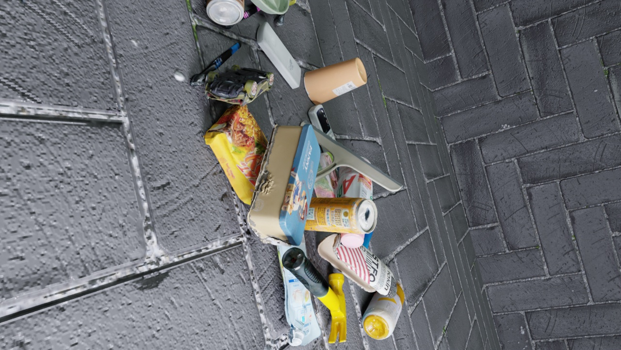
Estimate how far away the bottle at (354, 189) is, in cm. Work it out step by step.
Edges: (354, 170), (351, 248)
Actual size across the view ~ 14.5 cm
Apparent size = sqrt((354 - 351)**2 + (248 - 170)**2) = 78 px
Focal length ~ 450 px
Depth = focal length * actual size / apparent size = 450 * 14.5 / 78 = 83.7 cm
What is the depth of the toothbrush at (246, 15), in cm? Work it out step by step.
Edges: (222, 26), (257, 7)
Actual size across the view ~ 7.1 cm
Apparent size = sqrt((257 - 222)**2 + (26 - 7)**2) = 40 px
Depth = focal length * actual size / apparent size = 450 * 7.1 / 40 = 79.9 cm
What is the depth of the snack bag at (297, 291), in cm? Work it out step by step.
Edges: (292, 246), (304, 345)
Actual size across the view ~ 15.7 cm
Apparent size = sqrt((304 - 292)**2 + (345 - 246)**2) = 100 px
Depth = focal length * actual size / apparent size = 450 * 15.7 / 100 = 70.7 cm
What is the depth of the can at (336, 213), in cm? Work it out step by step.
Edges: (307, 212), (377, 215)
Actual size across the view ~ 11.8 cm
Apparent size = sqrt((377 - 307)**2 + (215 - 212)**2) = 70 px
Depth = focal length * actual size / apparent size = 450 * 11.8 / 70 = 75.9 cm
